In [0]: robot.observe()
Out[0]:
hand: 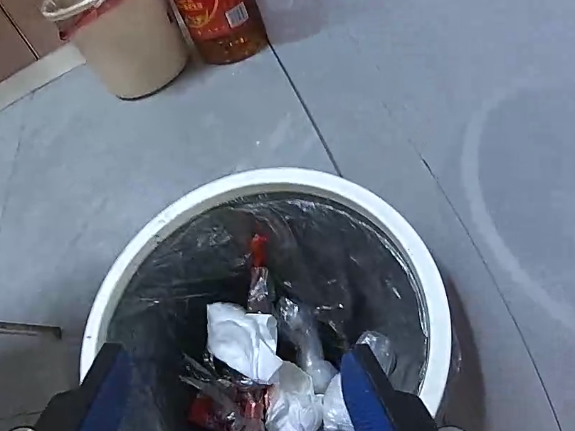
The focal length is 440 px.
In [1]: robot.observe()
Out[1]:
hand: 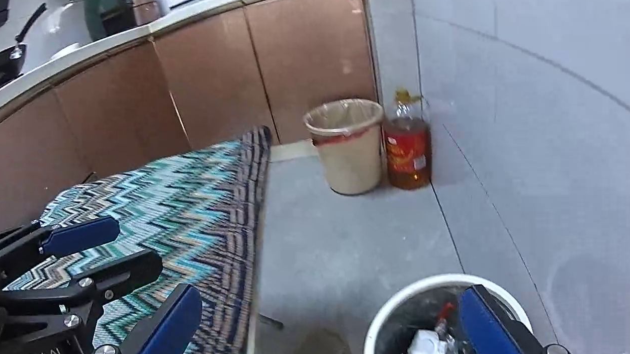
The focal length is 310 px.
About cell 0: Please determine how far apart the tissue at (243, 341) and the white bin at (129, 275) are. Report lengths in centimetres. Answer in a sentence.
Measured in 3D, the distance from the tissue at (243, 341) to the white bin at (129, 275) is 11 cm.
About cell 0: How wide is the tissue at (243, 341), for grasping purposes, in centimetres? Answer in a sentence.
The true width of the tissue at (243, 341) is 6 cm.
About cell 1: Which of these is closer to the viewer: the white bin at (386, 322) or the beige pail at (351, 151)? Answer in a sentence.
Comparing how far the white bin at (386, 322) and the beige pail at (351, 151) are from the camera, the nearer is the white bin.
